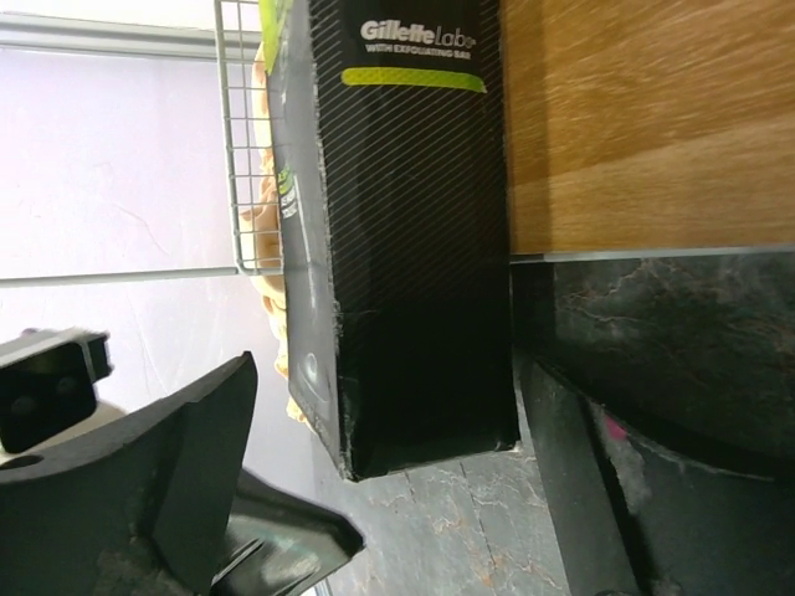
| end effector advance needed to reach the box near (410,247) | 0.006 meters. |
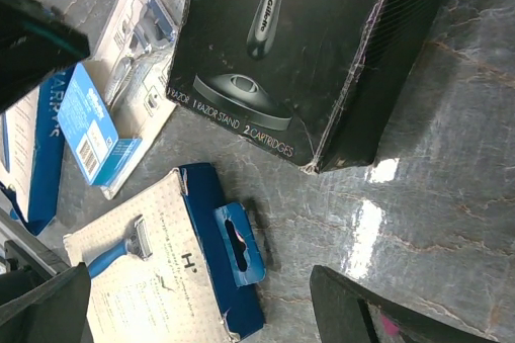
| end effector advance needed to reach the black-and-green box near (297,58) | 0.069 meters. |
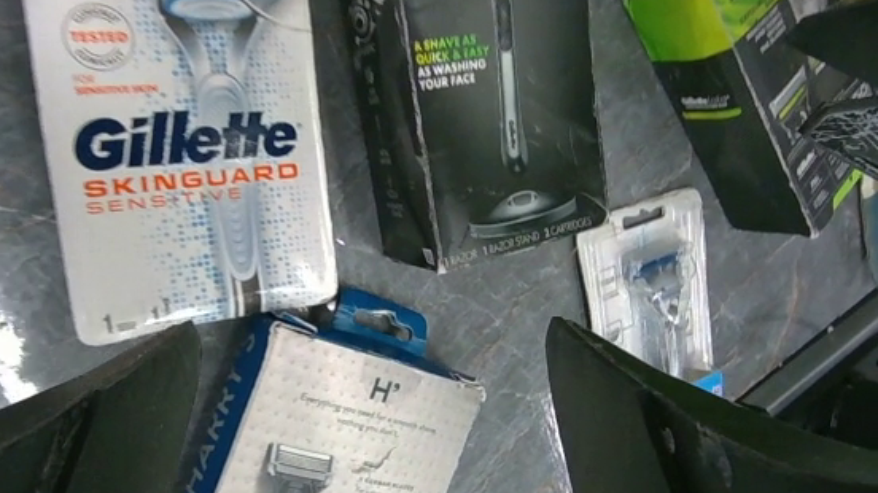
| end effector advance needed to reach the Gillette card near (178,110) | 0.114 meters. |
